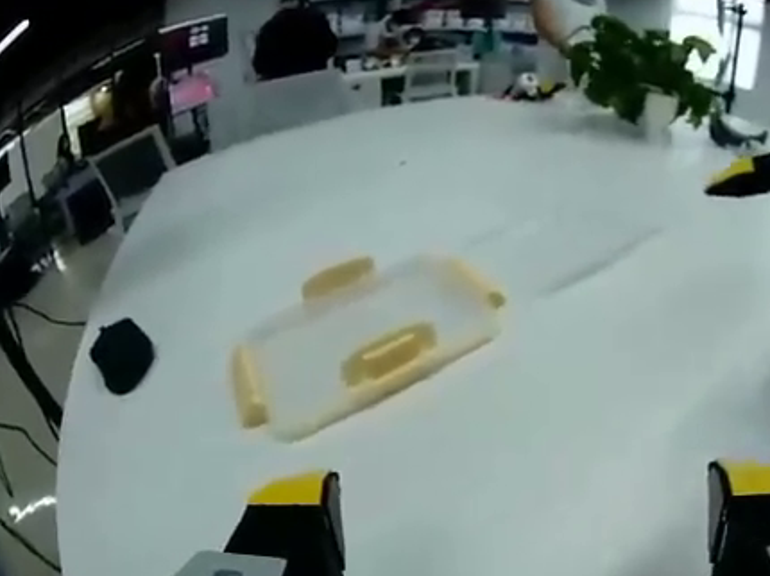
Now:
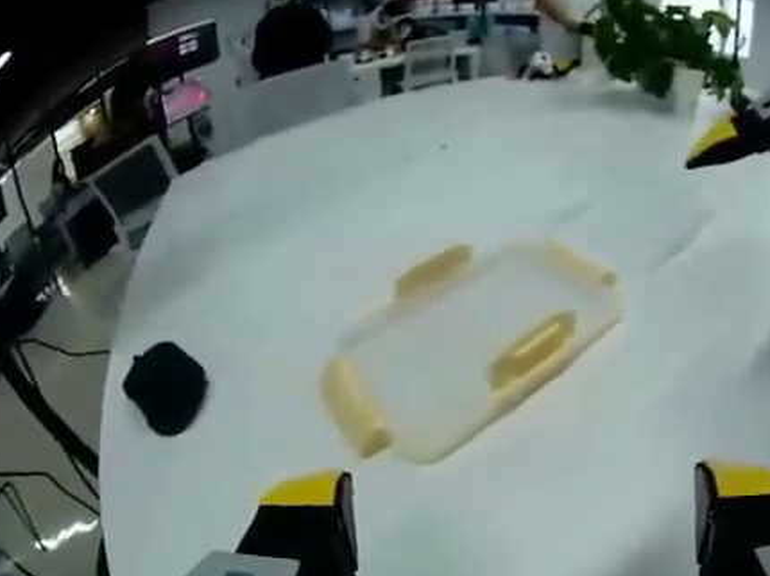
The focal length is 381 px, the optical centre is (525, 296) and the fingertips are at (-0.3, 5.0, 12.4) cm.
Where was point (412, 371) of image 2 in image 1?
[301, 363]
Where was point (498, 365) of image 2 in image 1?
[350, 364]
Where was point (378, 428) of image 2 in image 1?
[255, 405]
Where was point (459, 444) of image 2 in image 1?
[316, 429]
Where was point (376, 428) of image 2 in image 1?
[254, 404]
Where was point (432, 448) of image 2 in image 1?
[290, 428]
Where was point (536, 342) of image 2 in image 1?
[388, 348]
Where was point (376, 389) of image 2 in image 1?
[265, 375]
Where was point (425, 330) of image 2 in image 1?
[322, 329]
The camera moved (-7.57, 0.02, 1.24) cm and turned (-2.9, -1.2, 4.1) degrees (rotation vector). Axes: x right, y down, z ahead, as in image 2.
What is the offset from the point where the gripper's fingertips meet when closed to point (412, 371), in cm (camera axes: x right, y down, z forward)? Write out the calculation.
In image 1: (301, 363)
Lens distortion: too large to triangulate
Depth by eye ≈ 21.5 cm
Right of the camera ≈ -6.6 cm
Down from the camera ≈ 4.4 cm
Offset = (right, down, depth) - fingertips = (-6.6, 4.4, 21.5) - (-0.3, 5.0, 12.4) = (-6.3, -0.6, 9.1) cm
Would closing now pinch that exact spot? no
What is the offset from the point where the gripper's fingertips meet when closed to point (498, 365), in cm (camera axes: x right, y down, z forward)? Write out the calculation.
In image 1: (350, 364)
Lens distortion: too large to triangulate
Depth by eye ≈ 18.2 cm
Right of the camera = (x - centre x) · depth / focal length = (498 - 525) · 18.2 / 381 = -1.3 cm
Down from the camera = (y - centre y) · depth / focal length = (365 - 296) · 18.2 / 381 = 3.3 cm
Offset = (right, down, depth) - fingertips = (-1.3, 3.3, 18.2) - (-0.3, 5.0, 12.4) = (-1.0, -1.7, 5.8) cm
Would closing now pinch that exact spot? no
